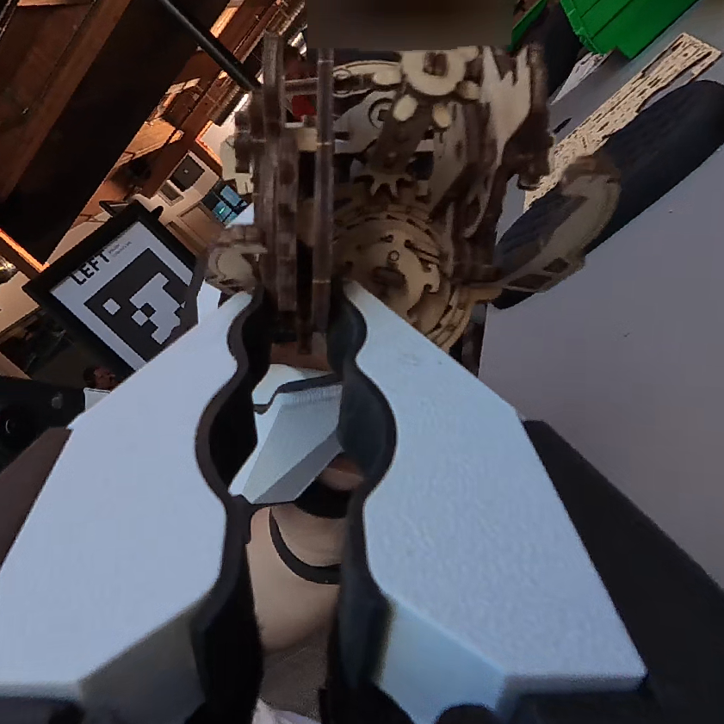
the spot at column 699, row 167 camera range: 403 mm.
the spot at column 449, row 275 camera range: 148 mm.
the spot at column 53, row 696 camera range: 61 mm.
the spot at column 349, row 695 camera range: 220 mm.
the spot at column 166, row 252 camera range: 1025 mm.
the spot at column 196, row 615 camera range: 69 mm.
